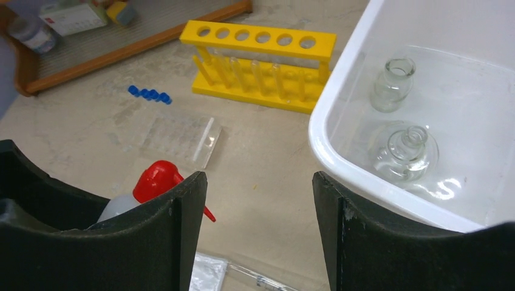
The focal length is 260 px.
<question>How much more forward travel do the fingers need to be level with the white bin @ (453, 33)?</question>
<answer>0.276 metres.</answer>
<question>How much left-right adjustment before the fingers are lined up with the yellow rack @ (274, 85)?</question>
<answer>Right: 0.020 metres.</answer>
<question>If I'm looking through this camera, how far away is the yellow rack @ (274, 85)?</question>
<answer>0.408 metres.</answer>
